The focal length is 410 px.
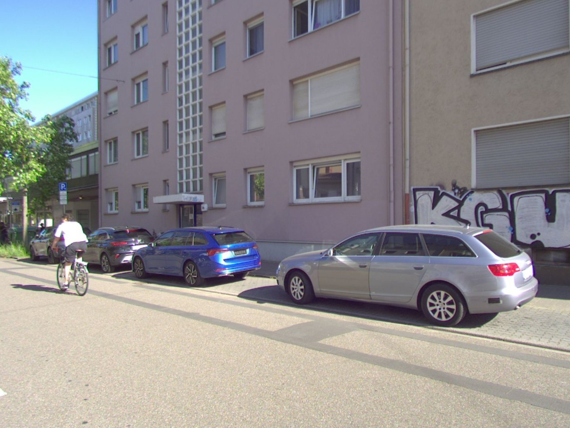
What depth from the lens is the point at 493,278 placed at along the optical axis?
18.4ft

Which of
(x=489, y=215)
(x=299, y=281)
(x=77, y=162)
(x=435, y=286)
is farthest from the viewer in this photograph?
(x=77, y=162)

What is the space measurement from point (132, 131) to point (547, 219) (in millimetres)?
19553

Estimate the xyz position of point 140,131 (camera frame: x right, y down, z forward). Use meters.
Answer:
(-7.48, -4.15, 21.71)

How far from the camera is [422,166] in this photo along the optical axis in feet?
35.5

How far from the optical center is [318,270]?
24.8 feet

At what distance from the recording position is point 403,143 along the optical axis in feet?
36.7

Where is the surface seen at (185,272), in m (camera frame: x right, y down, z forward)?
(-2.56, 1.46, 10.70)

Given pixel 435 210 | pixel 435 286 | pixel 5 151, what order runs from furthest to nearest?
pixel 5 151, pixel 435 210, pixel 435 286

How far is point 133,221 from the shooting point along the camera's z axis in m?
21.8

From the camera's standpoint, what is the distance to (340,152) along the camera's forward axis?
1263cm

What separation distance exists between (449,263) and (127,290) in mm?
7771

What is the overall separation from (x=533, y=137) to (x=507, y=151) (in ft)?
1.94

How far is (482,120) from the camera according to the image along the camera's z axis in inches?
385

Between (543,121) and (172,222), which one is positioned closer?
(543,121)

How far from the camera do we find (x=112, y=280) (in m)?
12.7

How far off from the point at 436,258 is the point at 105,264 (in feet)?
37.0

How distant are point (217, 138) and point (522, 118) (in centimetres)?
1186

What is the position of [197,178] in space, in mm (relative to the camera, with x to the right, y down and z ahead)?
(-3789, -1485, 18026)

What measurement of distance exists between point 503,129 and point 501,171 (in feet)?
3.12

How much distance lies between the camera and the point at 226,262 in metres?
10.1

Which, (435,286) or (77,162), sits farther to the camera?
(77,162)

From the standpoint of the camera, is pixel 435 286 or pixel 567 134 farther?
pixel 567 134
